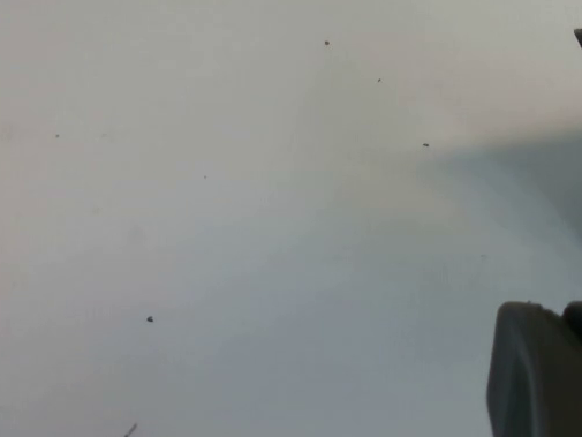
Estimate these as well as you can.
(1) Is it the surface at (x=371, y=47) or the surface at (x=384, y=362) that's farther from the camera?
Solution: the surface at (x=371, y=47)
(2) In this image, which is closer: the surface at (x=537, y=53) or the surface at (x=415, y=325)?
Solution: the surface at (x=415, y=325)
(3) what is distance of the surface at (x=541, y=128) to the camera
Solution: 332mm
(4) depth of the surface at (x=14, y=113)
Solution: 400mm
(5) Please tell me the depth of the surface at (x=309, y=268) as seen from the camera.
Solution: 288mm
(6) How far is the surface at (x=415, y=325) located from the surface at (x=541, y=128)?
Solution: 130mm
